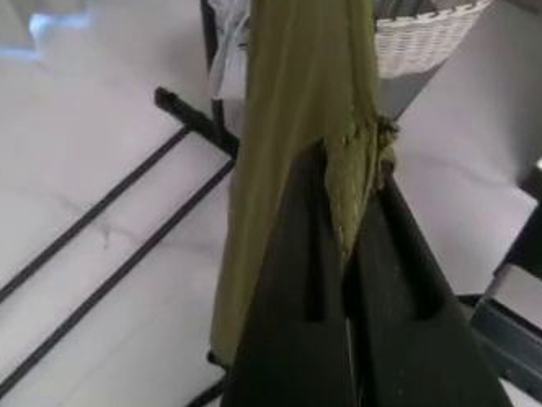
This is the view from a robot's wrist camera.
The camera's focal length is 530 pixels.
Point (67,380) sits 97.0cm from the camera.
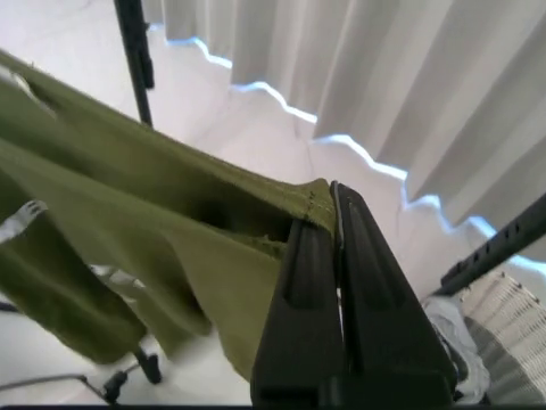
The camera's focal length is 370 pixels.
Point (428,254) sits 120.2cm from the camera.
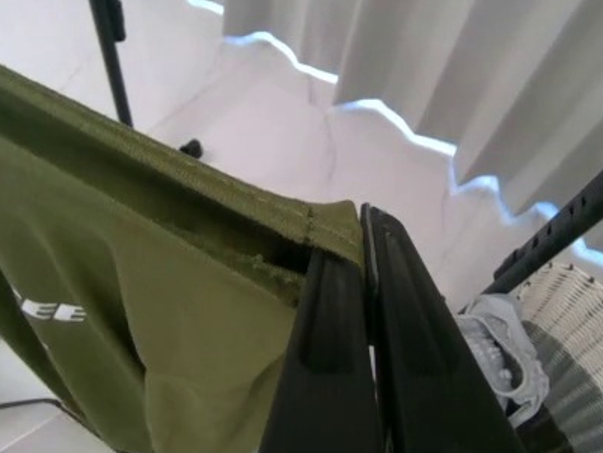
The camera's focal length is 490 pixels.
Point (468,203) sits 134.5cm from the camera.
